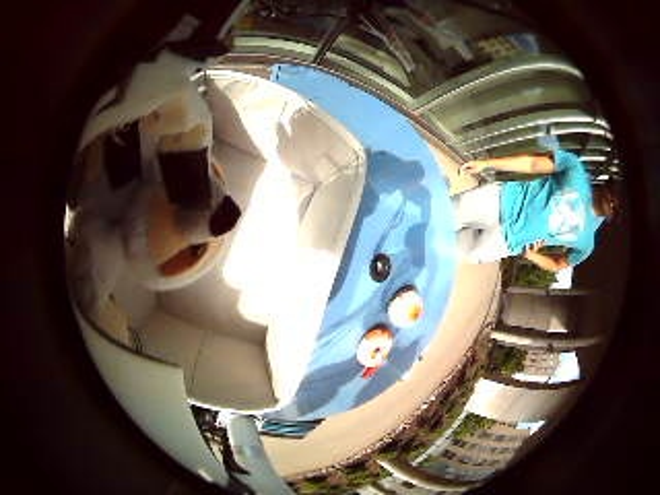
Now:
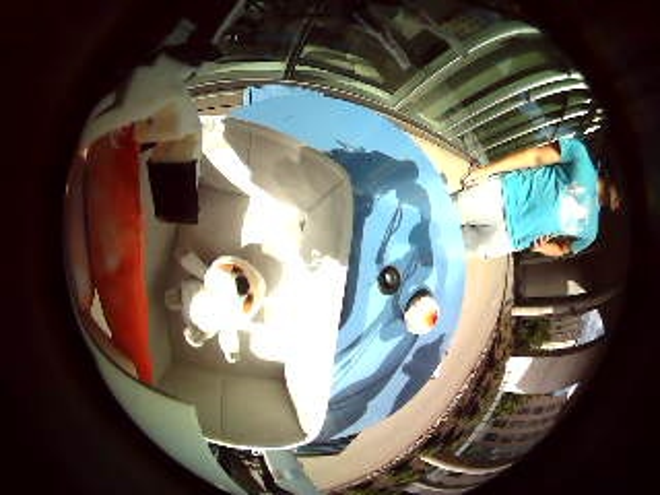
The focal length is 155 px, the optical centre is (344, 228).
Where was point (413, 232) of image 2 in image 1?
[411, 231]
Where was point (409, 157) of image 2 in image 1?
[420, 160]
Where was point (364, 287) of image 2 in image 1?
[356, 270]
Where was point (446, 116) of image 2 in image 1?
[464, 130]
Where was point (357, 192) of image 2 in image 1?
[369, 180]
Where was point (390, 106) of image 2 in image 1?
[411, 109]
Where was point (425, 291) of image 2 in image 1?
[412, 287]
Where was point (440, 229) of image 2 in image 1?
[436, 233]
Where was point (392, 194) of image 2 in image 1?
[397, 194]
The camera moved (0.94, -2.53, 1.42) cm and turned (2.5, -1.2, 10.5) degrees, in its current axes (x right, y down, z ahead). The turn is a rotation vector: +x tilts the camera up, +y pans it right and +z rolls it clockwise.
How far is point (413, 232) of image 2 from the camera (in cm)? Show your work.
Match in image 1: (411, 231)
Lens distortion: small
Without the rotation = (411, 231) rotated by (-2.5, 1.2, -10.5) degrees = (415, 225)
Parallax in y = 225 - 232 = -7 px, too small to triangulate
Depth ≈ 42.8 cm
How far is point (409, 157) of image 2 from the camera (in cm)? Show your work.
Match in image 1: (420, 160)
Lens distortion: too large to triangulate
Depth ≈ 48.4 cm
